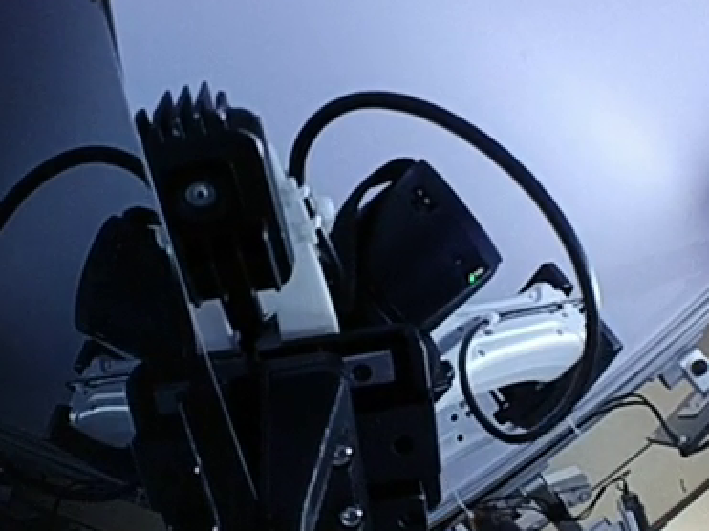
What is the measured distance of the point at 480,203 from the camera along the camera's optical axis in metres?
0.736

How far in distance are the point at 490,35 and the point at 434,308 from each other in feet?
1.690

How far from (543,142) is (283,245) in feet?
2.044

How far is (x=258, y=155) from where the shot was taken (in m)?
0.150

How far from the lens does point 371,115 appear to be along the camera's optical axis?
694mm

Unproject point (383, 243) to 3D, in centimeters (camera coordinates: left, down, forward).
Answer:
(-1.1, -0.9, 25.7)

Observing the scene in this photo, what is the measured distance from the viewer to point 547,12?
0.684 meters

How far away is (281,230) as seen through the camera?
16.4 centimetres

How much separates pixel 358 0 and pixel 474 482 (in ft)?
2.045

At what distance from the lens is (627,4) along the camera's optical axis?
2.269 ft

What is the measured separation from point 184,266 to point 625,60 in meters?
0.703

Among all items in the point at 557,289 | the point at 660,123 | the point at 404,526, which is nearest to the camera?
the point at 404,526

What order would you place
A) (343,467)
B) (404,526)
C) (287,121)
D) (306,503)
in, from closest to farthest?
(306,503), (343,467), (404,526), (287,121)

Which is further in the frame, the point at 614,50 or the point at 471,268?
the point at 614,50

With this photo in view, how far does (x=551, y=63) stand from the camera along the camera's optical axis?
0.701 metres

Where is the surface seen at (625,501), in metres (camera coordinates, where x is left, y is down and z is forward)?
(-0.357, 0.309, 0.769)

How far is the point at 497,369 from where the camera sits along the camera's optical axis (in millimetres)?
406

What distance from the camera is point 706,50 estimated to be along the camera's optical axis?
2.362 feet

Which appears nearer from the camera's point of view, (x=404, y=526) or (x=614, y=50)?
(x=404, y=526)

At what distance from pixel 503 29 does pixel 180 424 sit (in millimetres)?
629

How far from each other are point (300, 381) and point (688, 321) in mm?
797

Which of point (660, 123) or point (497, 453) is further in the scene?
point (497, 453)

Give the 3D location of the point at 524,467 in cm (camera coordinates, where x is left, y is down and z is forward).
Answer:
(-23.3, 27.3, 83.9)
